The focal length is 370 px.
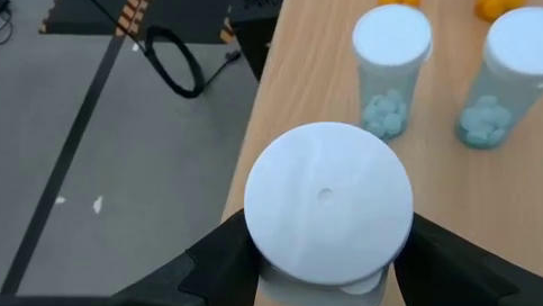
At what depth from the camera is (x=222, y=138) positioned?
1.353 meters

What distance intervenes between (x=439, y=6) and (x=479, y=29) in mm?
25

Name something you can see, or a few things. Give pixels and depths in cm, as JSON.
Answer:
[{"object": "white-capped bottle", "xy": [327, 213], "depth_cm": 7.9}]

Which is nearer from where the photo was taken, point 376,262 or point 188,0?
point 376,262

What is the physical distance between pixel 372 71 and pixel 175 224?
4.020 feet

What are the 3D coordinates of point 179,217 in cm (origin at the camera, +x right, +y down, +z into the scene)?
(-31.7, 22.4, 126.9)

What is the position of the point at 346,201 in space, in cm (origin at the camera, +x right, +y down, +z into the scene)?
(1.7, 1.1, 8.0)

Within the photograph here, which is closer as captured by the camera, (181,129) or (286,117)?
(286,117)

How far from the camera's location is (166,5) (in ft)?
5.564

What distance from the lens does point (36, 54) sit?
178.2 cm

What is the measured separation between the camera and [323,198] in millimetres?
81

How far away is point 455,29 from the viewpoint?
0.602 ft

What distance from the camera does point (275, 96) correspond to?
19.4 centimetres

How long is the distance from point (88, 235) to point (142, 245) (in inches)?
8.86

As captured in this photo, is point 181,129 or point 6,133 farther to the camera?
point 6,133

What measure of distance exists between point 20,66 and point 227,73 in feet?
3.453

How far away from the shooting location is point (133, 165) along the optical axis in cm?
139.7

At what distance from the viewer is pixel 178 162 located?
1357 mm
